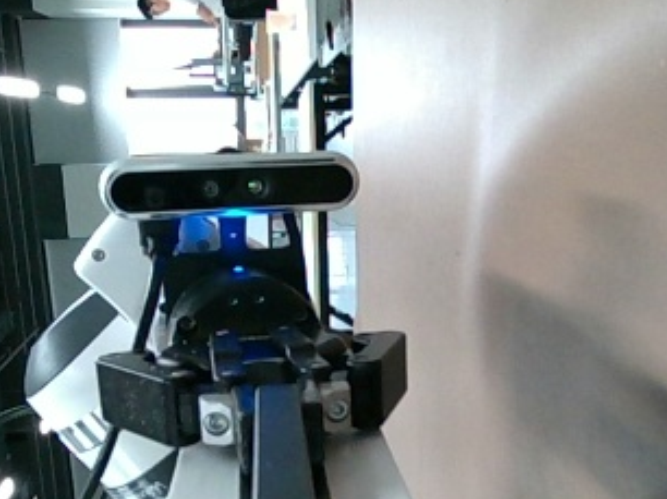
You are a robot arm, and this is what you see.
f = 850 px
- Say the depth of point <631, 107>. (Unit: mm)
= 414
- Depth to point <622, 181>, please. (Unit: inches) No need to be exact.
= 17
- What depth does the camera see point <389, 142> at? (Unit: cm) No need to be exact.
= 112
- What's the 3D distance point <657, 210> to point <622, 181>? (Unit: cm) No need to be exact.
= 4
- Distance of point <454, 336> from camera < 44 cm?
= No
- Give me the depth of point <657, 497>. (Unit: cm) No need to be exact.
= 38
